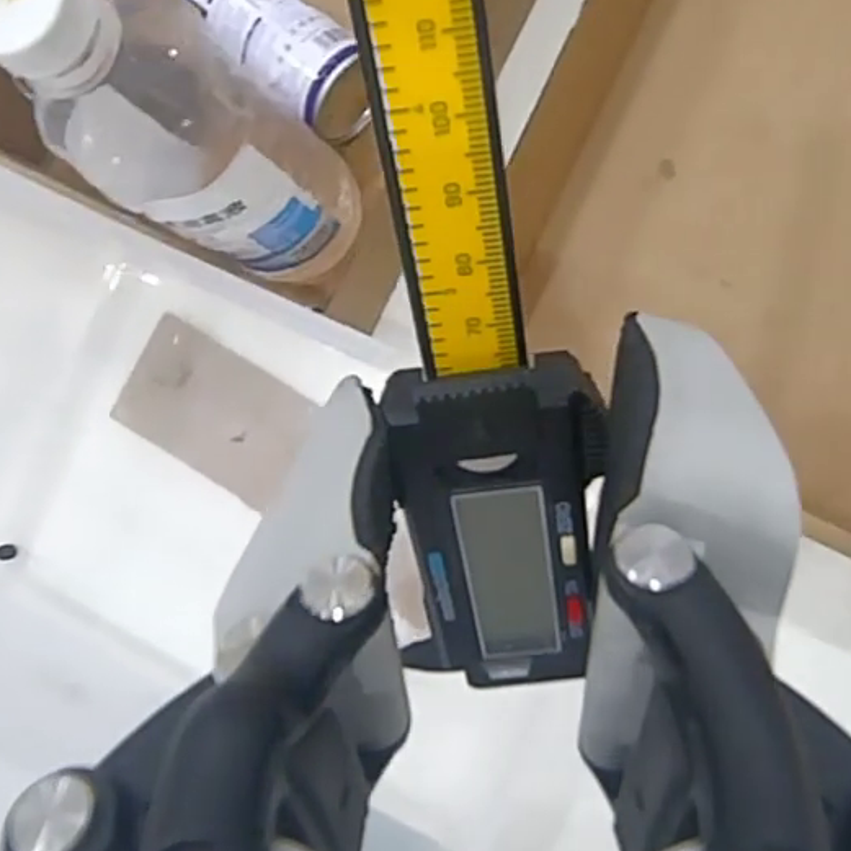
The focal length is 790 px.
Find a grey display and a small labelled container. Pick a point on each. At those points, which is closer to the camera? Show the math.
Grey display: at (497, 525), depth: about 12.3 cm
Small labelled container: at (294, 53), depth: about 32.6 cm
Comparison: 12.3 < 32.6
Closer: grey display
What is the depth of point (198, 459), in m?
0.372
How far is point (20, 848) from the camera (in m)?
0.066
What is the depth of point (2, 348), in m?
0.351
